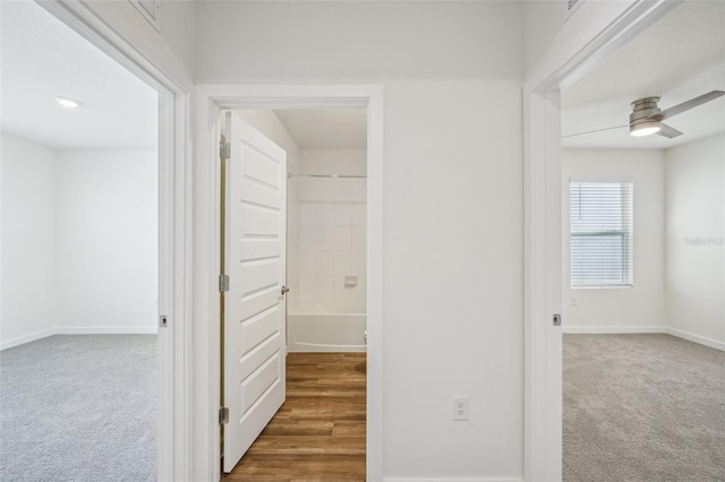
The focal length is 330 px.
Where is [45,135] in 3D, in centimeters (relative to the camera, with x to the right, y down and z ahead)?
(-385, -129, 406)

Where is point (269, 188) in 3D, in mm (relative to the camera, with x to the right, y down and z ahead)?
(-655, -369, 2338)

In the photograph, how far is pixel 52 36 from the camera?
212cm

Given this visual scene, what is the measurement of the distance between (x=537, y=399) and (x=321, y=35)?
2.17m

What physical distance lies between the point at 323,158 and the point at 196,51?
302cm

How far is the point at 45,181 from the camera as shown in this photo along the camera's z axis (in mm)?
4477

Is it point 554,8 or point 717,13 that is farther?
point 717,13

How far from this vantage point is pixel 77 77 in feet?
8.64

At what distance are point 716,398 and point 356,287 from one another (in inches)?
144

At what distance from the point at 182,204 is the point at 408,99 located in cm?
127

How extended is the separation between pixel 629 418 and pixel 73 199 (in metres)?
6.66

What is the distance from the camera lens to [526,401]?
1.72m

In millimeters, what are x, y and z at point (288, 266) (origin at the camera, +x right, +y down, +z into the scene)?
(-924, 318, 4156)

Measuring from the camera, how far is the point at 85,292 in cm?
470

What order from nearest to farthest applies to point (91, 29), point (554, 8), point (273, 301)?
point (91, 29) → point (554, 8) → point (273, 301)

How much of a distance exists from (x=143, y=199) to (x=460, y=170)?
15.3 feet

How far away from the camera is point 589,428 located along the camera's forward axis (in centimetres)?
233

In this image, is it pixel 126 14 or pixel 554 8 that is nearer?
pixel 126 14

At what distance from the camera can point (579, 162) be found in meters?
4.83

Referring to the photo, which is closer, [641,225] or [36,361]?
[36,361]

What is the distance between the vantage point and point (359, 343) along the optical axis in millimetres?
3893

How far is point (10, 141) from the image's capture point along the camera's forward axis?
13.3ft

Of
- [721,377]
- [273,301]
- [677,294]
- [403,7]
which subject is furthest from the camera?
[677,294]
